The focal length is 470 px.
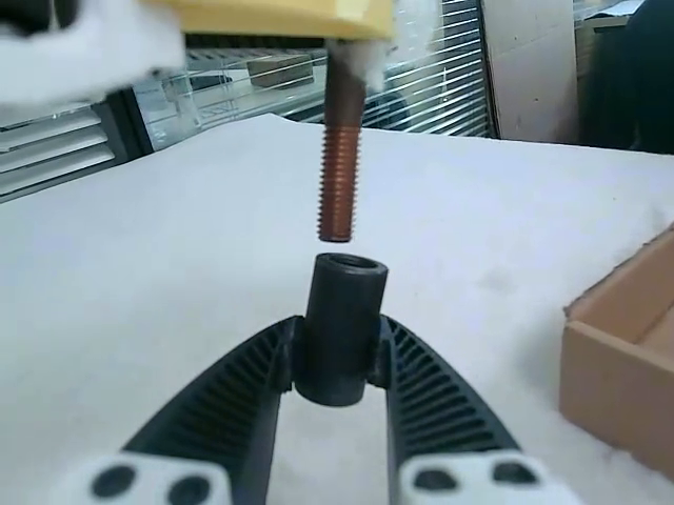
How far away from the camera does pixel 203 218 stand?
0.393 m

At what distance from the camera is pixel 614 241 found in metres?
0.267

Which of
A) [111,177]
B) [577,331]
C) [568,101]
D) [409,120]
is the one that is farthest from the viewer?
[568,101]

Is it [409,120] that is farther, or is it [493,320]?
[409,120]

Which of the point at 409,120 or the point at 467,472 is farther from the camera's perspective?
the point at 409,120

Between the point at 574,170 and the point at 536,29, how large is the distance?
73.7 cm

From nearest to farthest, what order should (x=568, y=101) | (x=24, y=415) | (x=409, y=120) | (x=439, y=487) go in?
(x=439, y=487)
(x=24, y=415)
(x=409, y=120)
(x=568, y=101)

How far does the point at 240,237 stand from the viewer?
347 mm

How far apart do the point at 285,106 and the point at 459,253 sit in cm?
64.4

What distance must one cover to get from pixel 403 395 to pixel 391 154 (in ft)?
1.276

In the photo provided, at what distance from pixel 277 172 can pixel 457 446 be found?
0.414 metres

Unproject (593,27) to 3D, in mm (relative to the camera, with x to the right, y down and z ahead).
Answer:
(563, -518, 1093)

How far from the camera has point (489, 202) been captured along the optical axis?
33.4 centimetres

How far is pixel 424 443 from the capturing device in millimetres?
84

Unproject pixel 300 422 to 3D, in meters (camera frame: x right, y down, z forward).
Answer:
(-0.019, 0.067, 0.187)

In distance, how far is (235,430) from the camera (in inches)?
3.43

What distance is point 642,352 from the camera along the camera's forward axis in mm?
134

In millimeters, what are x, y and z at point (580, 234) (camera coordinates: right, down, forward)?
(136, -11, 279)

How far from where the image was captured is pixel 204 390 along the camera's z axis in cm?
9.5

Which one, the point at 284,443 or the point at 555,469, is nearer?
the point at 555,469

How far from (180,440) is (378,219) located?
268 millimetres

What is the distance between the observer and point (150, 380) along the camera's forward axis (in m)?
0.224

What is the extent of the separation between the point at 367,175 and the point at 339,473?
29.8 cm
